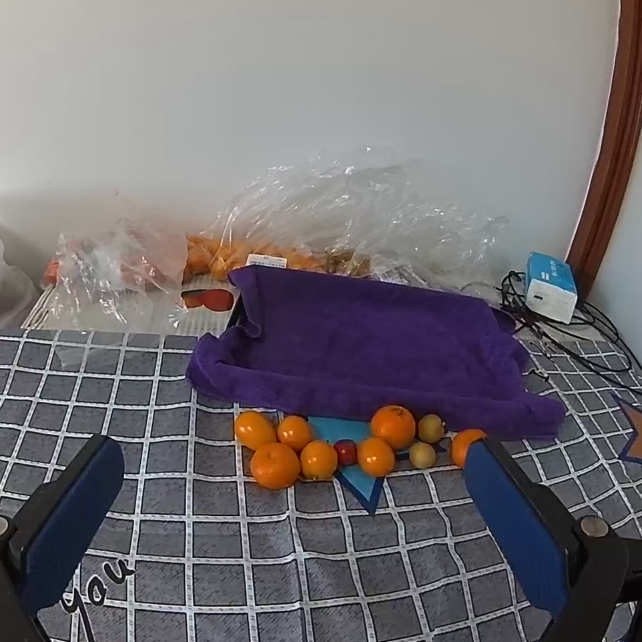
(1) The large orange located at (274, 465) is where the purple towel located at (318, 344) needs to go. Does it have to move closer to the camera or farther from the camera?
Solution: closer
(2) Relative to the large orange located at (274, 465), is the purple towel located at (318, 344) up or down in the image?
Solution: up
(3) Quick check: is the large orange located at (274, 465) more than 7.9 cm wide?
Solution: no
